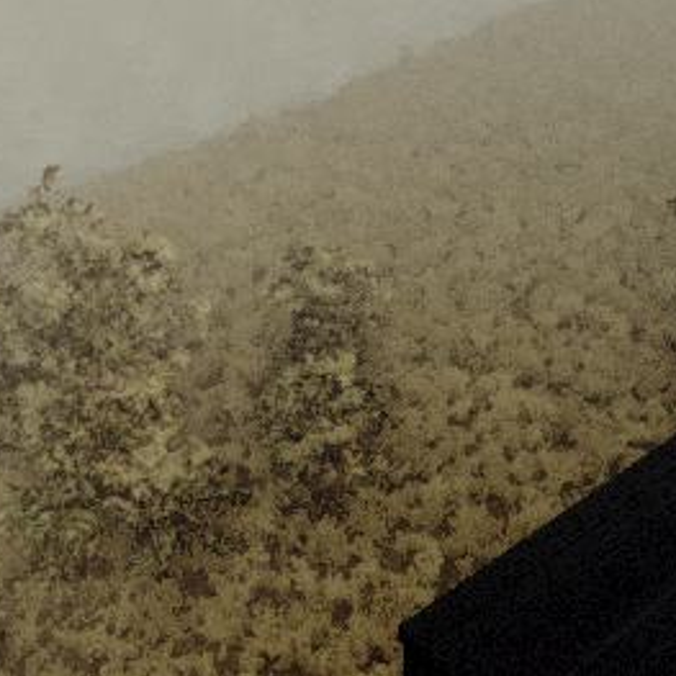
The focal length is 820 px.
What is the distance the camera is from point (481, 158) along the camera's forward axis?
22.3 meters

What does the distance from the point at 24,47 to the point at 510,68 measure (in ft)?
66.9

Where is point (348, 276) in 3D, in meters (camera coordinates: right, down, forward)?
(0.17, -1.09, 13.86)

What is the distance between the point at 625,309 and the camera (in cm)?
1701

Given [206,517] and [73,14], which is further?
[73,14]

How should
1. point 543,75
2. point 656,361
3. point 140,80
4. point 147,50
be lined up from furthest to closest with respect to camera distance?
1. point 147,50
2. point 140,80
3. point 543,75
4. point 656,361

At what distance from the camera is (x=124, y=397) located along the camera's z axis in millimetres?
11585

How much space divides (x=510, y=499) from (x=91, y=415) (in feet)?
22.1

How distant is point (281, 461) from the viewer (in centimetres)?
1369

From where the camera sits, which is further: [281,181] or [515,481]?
[281,181]

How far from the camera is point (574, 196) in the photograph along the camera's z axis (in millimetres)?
20294

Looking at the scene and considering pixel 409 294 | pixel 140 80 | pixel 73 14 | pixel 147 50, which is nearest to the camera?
pixel 409 294

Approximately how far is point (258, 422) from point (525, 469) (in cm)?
456

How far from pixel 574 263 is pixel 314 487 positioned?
7.86 metres

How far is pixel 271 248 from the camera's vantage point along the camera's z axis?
19.2 metres

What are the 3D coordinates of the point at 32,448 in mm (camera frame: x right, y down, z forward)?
(-4145, 1436, 11409)

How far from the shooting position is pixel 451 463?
14483mm

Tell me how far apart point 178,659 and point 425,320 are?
25.4 feet

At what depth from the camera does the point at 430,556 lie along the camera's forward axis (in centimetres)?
1293

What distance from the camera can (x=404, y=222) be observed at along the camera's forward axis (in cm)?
1959

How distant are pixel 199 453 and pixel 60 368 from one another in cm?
239

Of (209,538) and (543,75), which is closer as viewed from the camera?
(209,538)

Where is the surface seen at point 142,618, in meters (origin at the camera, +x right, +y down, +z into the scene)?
(-2.81, 3.94, 12.46)
